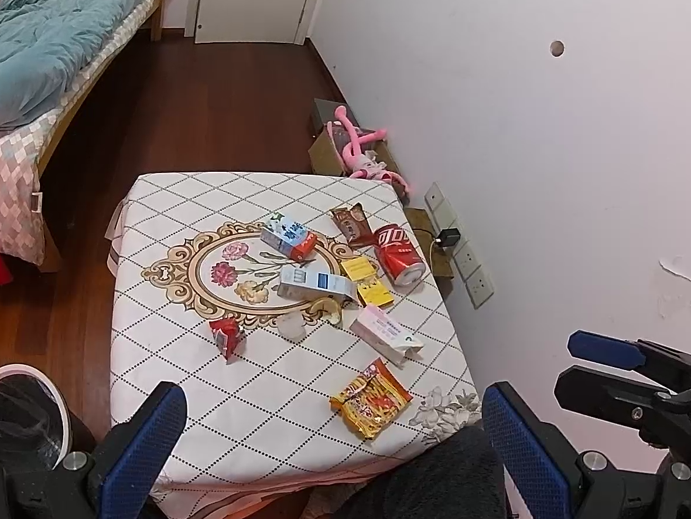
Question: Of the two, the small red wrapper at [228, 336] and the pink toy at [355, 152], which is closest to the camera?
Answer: Pretty sure it's the small red wrapper.

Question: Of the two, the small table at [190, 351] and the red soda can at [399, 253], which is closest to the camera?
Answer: Pretty sure it's the small table.

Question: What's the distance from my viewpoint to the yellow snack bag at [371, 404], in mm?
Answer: I'd say 481 mm.

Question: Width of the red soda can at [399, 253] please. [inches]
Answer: Around 2.8 in across.

